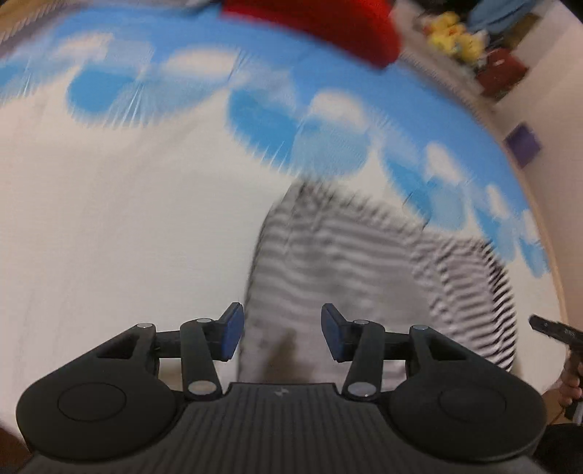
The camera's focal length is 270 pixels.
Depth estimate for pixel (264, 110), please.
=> 0.418 meters.
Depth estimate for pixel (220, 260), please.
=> 0.281 meters.
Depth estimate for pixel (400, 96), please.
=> 0.699 meters.
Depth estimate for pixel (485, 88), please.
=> 1.073 meters.
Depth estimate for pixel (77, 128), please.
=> 0.276 meters.
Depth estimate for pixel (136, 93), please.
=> 0.339 meters.
